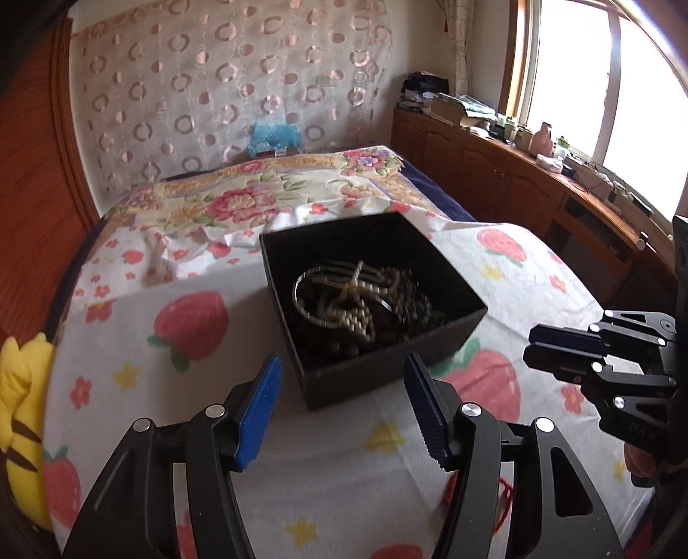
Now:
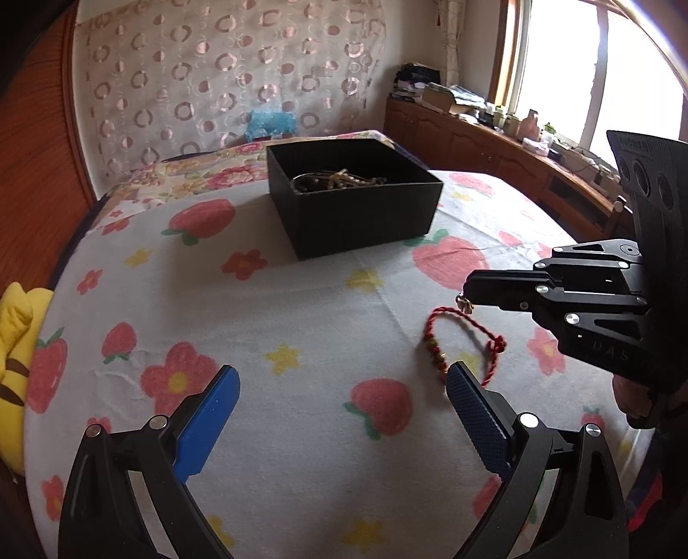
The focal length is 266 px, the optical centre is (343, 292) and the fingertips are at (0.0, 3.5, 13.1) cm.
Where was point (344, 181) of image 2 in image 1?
[362, 296]
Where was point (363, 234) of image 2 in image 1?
[385, 379]
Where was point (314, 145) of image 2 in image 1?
[317, 232]
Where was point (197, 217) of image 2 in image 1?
[185, 321]
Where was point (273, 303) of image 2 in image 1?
[285, 470]
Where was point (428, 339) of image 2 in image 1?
[447, 504]
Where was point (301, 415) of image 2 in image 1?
out of view
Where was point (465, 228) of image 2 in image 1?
[498, 330]
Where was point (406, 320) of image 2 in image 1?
[427, 485]
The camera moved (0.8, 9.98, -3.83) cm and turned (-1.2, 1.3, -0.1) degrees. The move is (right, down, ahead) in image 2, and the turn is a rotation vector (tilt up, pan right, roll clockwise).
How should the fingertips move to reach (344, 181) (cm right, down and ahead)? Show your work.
Match in image 1: (362, 296)
Lens distortion: small
Without the rotation = (362, 296) rotated by (1.2, -1.3, 0.1) degrees = (356, 290)
Parallax in y = 290 - 181 = 109 px
Pixels from centre = 290 - 292 = -2 px
Depth = (focal length * move down - pixels from centre * move ahead) / parallax = (266 * 9.98 - (-2) * (-3.83)) / 109 = (2654.68 - 7.66) / 109 = 2647.02 / 109 = 24.3 cm
Right of the camera ≈ 0.1 cm
Down from the camera ≈ -10.8 cm
Offset = (right, down, depth) - fingertips = (0.1, -10.8, 24.3) - (0.0, 3.5, 13.1) = (0.1, -14.3, 11.2) cm
Is that point where the fingertips would close? no
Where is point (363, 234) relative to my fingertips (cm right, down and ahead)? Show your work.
Match in image 1: (385, 379)
Lens distortion: small
Without the rotation = (385, 379) rotated by (1.2, -1.3, 0.1) degrees = (378, 373)
Parallax in y = 373 - 234 = 139 px
Pixels from centre = 373 - 292 = 81 px
Depth = (focal length * move down - pixels from centre * move ahead) / parallax = (266 * 9.98 - 81 * (-3.83)) / 139 = (2654.68 - (-310.23)) / 139 = 2964.91 / 139 = 21.3 cm
Right of the camera = (x - centre x) * depth / focal length = (363 - 343) * 21.3 / 266 = 1.6 cm
Down from the camera = (y - centre y) * depth / focal length = (234 - 292) * 21.3 / 266 = -4.6 cm
Offset = (right, down, depth) - fingertips = (1.6, -4.6, 21.3) - (0.0, 3.5, 13.1) = (1.6, -8.1, 8.2) cm
Is that point where the fingertips would close? no
